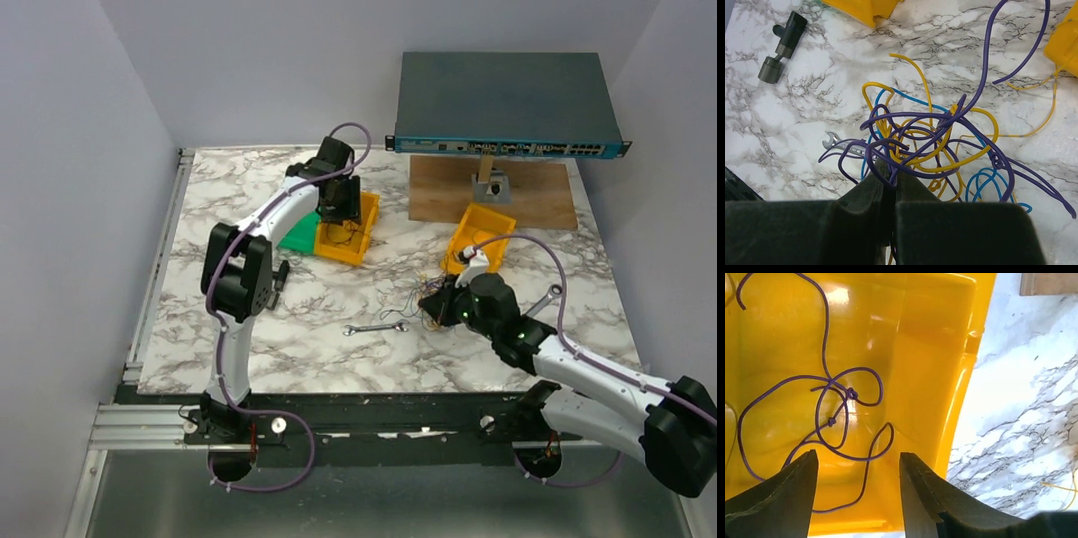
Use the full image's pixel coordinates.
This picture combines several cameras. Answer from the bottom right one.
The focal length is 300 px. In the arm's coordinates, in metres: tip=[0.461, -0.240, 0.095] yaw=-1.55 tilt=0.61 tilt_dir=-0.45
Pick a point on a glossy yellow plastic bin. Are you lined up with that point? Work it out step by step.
Glossy yellow plastic bin: pixel (933, 326)
Where the gripper would land if lowered vertically: (834, 417)
Gap right in the picture ≈ 0.046 m
Gap up in the picture ≈ 0.062 m
Picture right, in the arm's axes = (cos(yaw), sin(yaw)) = (cos(-1.55), sin(-1.55)) = (0.021, -1.000)
Picture up, in the arm's axes = (-sin(yaw), cos(yaw)) = (1.000, 0.021)
Move = gap right · picture right + gap up · picture up = 0.046 · (0.021, -1.000) + 0.062 · (1.000, 0.021) = (0.063, -0.045) m
New position = tip + move = (0.461, -0.240) + (0.063, -0.045) = (0.524, -0.285) m
Length of the move = √(0.063² + (-0.045)²) = 0.077 m
Lined up (within 0.02 m)? 0.077 ≥ 0.02, so no
